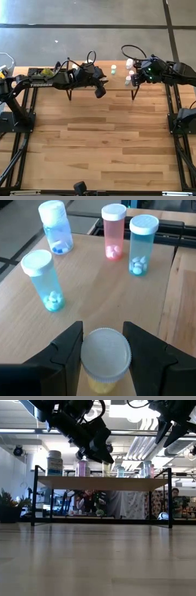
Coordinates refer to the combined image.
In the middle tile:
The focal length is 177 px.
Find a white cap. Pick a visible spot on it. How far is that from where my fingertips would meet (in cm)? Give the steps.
Where the fingertips would meet: pixel (106, 330), depth ≈ 11.0 cm
White cap: pixel (103, 355), depth ≈ 8.6 cm
Ahead = object depth − fingertip depth = 8.6 − 11.0 = -2.4 cm
Right of the fingertips ≈ -0.3 cm
Down from the fingertips ≈ 0.8 cm
Total distance = √(ahead² + right² + down²) = √((-2.4)² + (-0.3)² + 0.8²) = 2.5 cm
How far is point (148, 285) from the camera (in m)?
0.192
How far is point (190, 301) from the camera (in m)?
0.350
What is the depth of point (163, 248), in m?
0.226
